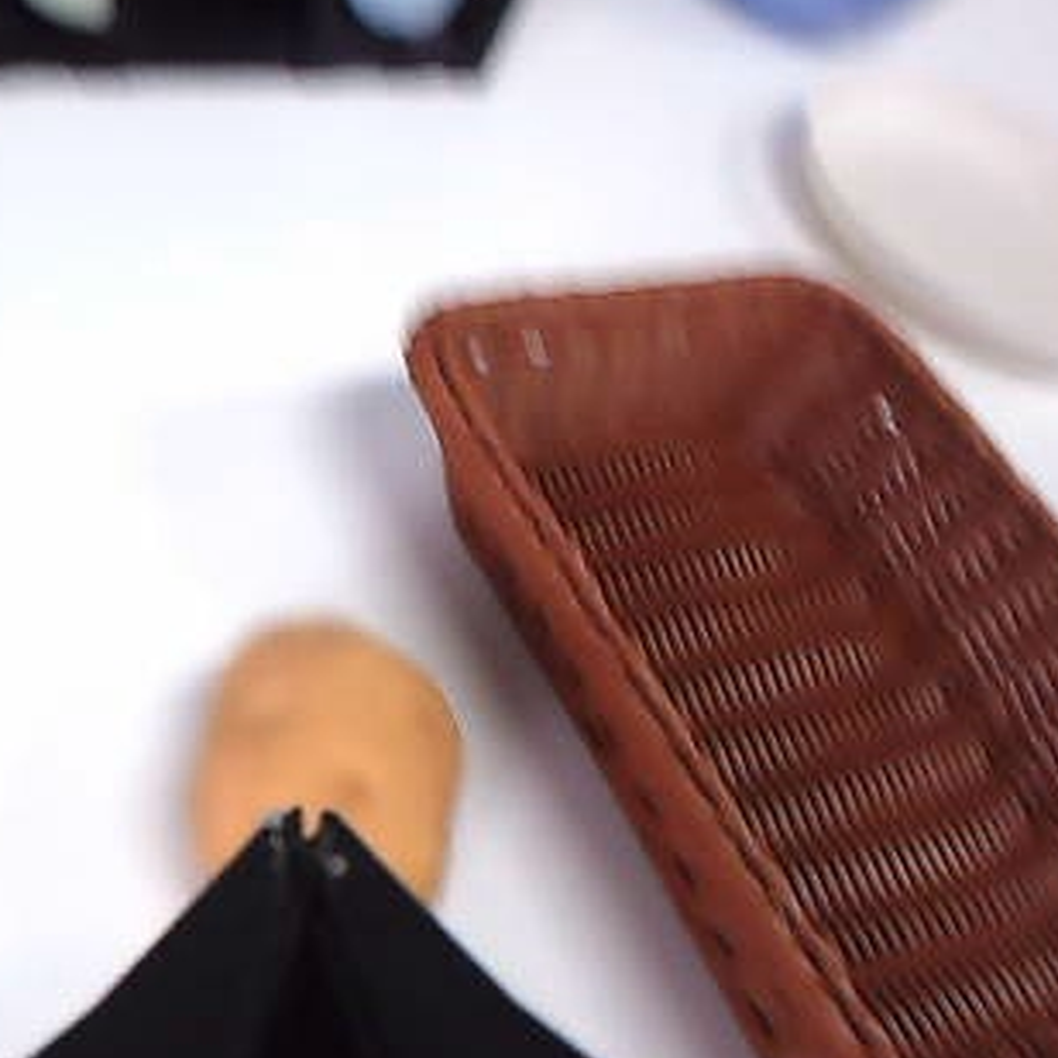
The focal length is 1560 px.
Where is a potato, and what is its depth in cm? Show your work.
Position in the image: (331, 736)
Endpoints: (193, 742), (466, 767)
Apparent span = sqrt((466 - 193)^2 + (767 - 742)^2) = 274 px
Physical span ≈ 6.6 cm
Distance from the camera = focal length * physical span / apparent span = 1560 * 6.6 / 274 = 37.6 cm
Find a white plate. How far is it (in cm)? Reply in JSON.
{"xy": [994, 224], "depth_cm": 72.2}
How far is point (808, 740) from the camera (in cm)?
46.5
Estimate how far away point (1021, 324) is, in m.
0.656
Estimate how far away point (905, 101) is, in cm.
74.9
